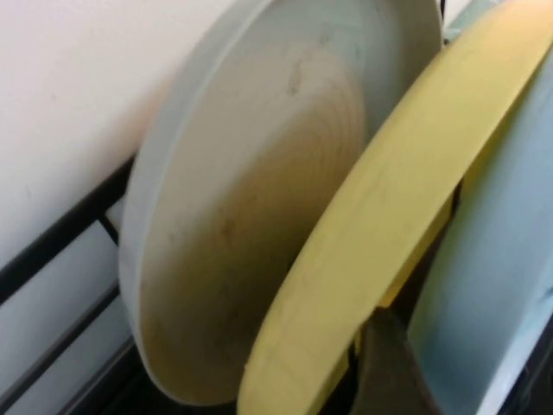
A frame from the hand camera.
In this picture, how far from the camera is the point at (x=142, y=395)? 27.2cm
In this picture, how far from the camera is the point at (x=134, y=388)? 27.4cm
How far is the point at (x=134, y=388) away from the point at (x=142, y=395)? 0.6cm
